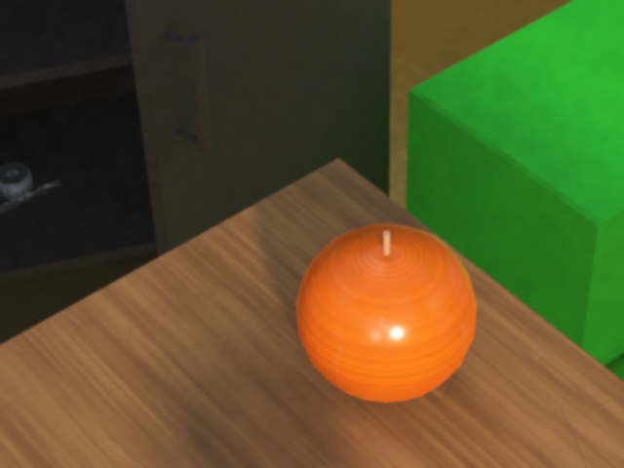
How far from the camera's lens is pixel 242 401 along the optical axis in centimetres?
62.1

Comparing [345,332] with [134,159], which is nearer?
[345,332]

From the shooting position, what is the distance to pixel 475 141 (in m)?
1.546

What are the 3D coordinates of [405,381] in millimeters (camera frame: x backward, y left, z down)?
(-586, -34, 54)

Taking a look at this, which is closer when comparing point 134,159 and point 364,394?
point 364,394

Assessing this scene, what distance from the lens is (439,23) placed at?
205.2 centimetres

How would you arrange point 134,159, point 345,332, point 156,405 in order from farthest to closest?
point 134,159 > point 156,405 > point 345,332

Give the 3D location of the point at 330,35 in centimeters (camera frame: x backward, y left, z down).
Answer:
(-152.6, -1.7, -19.0)

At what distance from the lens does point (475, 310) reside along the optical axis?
1.974 ft

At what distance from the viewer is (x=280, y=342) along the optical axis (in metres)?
0.643

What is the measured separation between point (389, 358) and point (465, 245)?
3.536 ft

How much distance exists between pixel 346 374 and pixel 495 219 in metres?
1.008

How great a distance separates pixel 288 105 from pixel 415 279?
94.4 cm

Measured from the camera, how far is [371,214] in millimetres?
696

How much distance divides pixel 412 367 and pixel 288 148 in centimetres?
97.5

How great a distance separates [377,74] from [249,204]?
0.219 metres

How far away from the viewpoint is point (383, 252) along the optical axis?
58.7 cm

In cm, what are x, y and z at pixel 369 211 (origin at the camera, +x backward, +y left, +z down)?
(-69.8, -2.5, -1.0)

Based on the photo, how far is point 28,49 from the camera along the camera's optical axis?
5.191ft

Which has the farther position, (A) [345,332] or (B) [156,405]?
(B) [156,405]

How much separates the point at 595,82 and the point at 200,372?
3.403 feet

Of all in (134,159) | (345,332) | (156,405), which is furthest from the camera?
(134,159)

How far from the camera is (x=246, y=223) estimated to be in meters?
0.694
